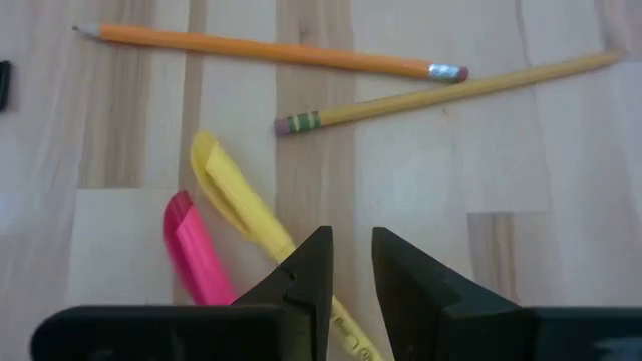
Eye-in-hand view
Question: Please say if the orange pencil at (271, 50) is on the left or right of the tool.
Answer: Left.

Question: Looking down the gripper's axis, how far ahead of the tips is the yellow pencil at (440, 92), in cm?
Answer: About 7.0 cm.

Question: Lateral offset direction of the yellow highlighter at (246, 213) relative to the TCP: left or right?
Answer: Left.

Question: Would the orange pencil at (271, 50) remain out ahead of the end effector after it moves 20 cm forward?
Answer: No.

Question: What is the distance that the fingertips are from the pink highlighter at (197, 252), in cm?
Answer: About 6.7 cm.

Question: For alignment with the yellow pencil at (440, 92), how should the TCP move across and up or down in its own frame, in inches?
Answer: Right: 1.9 in; up: 1.6 in.

